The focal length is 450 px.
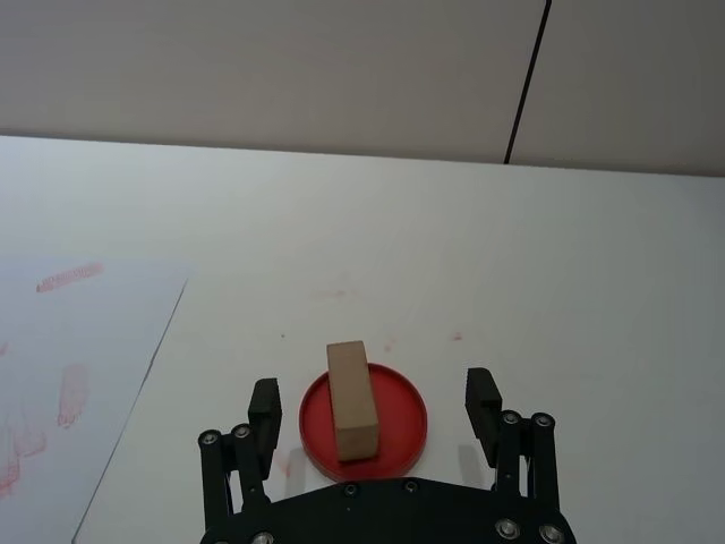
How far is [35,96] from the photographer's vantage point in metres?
0.423

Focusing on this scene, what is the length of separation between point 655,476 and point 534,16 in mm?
359

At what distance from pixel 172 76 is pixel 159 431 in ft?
1.075

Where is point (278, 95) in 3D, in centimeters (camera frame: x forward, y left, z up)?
(42.3, 8.3, 16.8)

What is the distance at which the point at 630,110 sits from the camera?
0.427m

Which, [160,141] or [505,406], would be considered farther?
[160,141]

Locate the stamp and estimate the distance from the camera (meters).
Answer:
(350, 398), 0.207 meters

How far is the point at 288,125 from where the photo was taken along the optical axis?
441 mm

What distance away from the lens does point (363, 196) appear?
390 mm

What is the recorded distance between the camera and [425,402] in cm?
25.4

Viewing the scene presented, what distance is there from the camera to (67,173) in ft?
1.275

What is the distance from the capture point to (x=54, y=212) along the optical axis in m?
0.348

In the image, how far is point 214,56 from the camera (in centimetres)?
40.0

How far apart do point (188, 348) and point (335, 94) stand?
27.5 cm

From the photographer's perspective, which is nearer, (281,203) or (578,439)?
(578,439)

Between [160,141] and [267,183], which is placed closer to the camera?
[267,183]

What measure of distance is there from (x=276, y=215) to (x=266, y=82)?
0.143m

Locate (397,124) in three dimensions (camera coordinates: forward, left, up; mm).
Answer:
(439, -32, 146)
